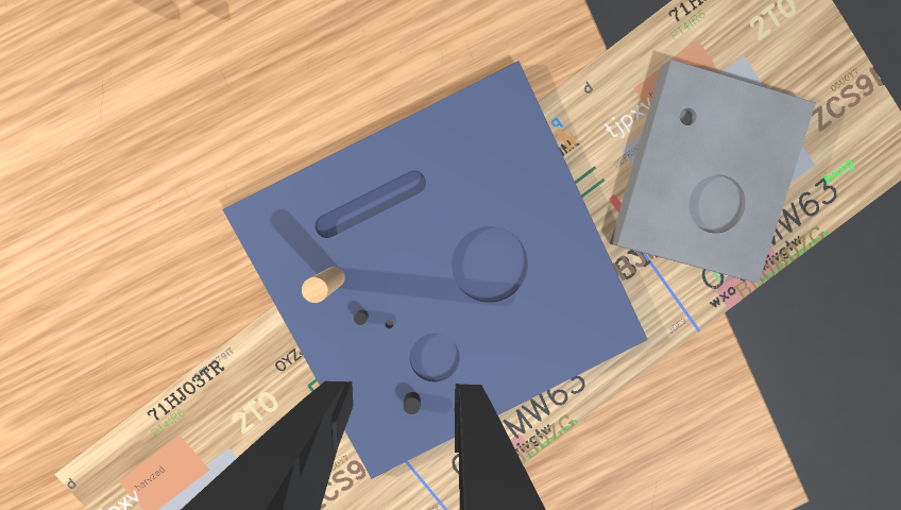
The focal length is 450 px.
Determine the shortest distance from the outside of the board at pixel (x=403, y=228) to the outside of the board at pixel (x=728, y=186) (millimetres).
7 mm
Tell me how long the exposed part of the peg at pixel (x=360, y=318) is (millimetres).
9 mm
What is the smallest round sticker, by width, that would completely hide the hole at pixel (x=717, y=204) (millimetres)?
39 mm
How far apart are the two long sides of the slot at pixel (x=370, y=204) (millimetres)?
16 mm
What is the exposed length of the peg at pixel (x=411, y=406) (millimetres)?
10 mm
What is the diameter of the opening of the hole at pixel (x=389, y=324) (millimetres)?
6 mm
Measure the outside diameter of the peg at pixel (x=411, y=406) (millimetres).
12 mm
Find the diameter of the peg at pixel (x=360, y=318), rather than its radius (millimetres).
9 mm
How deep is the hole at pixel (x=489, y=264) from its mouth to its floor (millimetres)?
4 mm
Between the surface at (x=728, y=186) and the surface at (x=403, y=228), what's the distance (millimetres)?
224 mm
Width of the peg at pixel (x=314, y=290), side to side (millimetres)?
14 mm
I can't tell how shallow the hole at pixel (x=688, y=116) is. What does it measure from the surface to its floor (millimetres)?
7 mm
